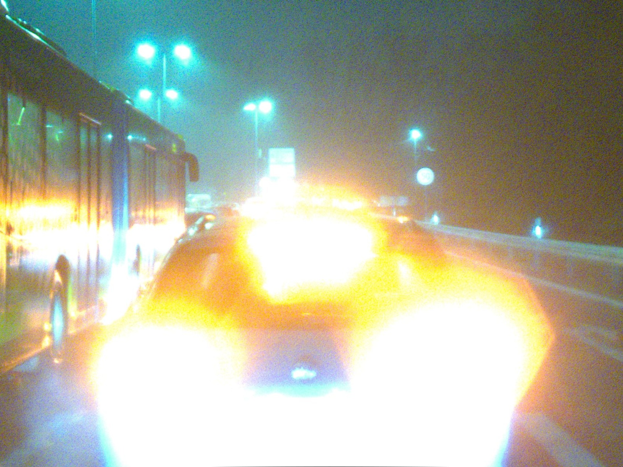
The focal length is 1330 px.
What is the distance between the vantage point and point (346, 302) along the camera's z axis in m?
5.49

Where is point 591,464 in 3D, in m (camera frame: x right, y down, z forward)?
(1.67, 1.37, 7.97)

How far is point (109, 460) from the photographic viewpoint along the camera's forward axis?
225 inches

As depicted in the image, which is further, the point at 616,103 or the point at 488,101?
the point at 488,101

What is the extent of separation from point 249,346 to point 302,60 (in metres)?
1.12

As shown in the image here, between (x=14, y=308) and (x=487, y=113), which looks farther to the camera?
(x=487, y=113)

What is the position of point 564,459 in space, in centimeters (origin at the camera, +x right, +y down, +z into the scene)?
(155, 137, 817)

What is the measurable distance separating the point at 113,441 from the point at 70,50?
24.2 ft

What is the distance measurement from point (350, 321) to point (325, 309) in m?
0.14

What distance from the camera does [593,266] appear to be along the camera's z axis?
105 feet

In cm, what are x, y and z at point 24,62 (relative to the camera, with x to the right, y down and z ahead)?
(-206, -122, 958)

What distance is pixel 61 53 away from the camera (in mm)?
12103

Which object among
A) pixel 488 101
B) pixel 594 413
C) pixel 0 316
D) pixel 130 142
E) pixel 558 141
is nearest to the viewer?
pixel 0 316

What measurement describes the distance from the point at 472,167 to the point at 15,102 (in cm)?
5328

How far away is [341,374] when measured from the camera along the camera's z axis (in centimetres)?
513

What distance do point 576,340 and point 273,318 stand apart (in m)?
10.7

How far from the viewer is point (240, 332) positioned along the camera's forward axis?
521cm

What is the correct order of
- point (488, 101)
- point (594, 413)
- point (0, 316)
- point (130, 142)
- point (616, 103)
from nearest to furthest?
1. point (0, 316)
2. point (594, 413)
3. point (130, 142)
4. point (616, 103)
5. point (488, 101)

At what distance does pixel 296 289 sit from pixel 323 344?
0.79 ft

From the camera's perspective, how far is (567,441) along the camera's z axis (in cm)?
881

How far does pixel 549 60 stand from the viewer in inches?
1966

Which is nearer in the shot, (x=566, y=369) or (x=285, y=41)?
(x=285, y=41)

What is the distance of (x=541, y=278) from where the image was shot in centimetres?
2890
